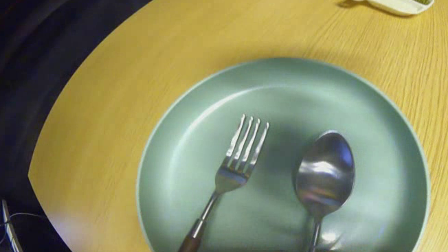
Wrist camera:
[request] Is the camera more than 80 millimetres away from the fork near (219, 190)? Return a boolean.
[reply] True
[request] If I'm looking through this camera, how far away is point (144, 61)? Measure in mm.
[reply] I'd say 278 millimetres.
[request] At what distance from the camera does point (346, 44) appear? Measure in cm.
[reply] About 19.2 centimetres from the camera.
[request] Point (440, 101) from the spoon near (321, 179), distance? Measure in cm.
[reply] It comes to 14.5 centimetres.
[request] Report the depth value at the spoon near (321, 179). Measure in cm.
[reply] The spoon near (321, 179) sits about 12.3 centimetres away.
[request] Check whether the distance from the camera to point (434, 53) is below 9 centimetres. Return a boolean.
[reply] False
